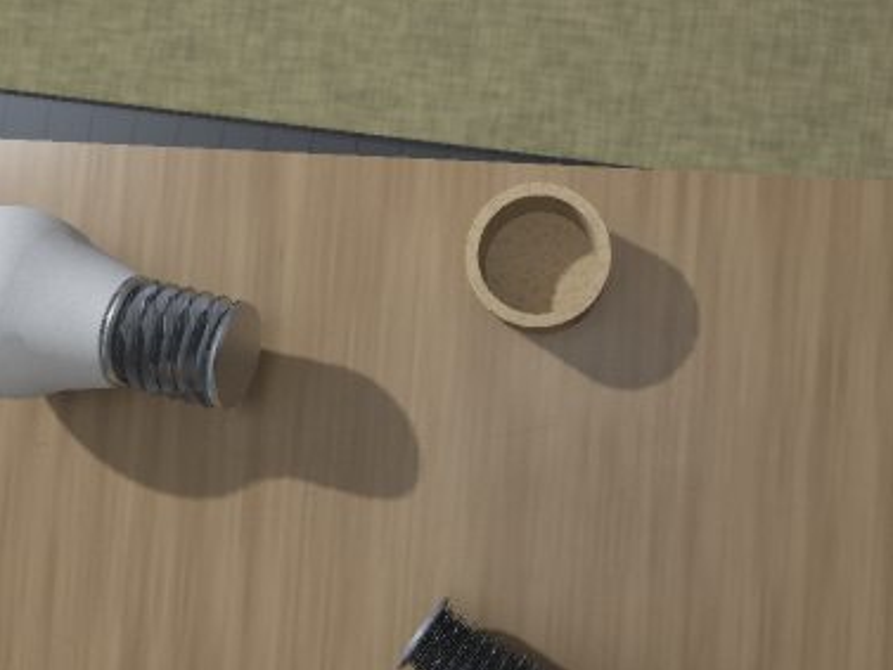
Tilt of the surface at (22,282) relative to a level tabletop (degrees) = 34
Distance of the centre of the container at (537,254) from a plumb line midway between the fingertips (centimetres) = 9.6
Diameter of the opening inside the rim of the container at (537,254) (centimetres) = 2.7
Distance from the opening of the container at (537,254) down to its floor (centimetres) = 1.4
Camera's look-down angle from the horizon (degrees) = 79
